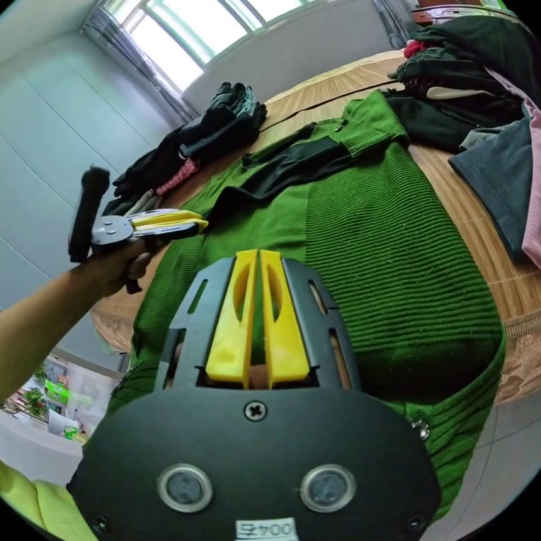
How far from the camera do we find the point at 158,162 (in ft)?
2.85

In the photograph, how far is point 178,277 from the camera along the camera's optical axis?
0.41 meters

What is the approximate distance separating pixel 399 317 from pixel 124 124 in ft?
9.94

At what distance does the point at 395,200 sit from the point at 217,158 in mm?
895

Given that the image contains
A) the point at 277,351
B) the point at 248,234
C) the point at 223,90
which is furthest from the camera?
the point at 223,90

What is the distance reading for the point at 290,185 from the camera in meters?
0.37

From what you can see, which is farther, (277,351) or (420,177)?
(420,177)

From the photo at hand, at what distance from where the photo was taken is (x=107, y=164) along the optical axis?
4.884ft

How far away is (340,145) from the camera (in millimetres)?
318

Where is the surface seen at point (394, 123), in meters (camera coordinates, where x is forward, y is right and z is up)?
(0.259, 0.236, 0.266)

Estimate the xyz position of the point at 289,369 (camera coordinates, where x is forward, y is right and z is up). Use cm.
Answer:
(6.4, 0.7, -3.4)

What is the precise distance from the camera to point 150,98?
1.84 m

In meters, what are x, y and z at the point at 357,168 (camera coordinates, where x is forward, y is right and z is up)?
(0.303, 0.158, 0.178)

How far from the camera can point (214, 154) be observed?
0.83 meters

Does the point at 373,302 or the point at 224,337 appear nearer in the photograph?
the point at 224,337

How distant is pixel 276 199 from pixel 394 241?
0.23m

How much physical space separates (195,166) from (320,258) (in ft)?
3.11

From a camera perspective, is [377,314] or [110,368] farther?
[110,368]

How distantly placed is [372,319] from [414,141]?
35.6 cm

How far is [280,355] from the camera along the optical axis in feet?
0.22

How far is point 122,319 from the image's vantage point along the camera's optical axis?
1.654 ft

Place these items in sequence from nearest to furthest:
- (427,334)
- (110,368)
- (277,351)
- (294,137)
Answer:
(277,351), (427,334), (294,137), (110,368)

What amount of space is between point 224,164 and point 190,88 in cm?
238.0
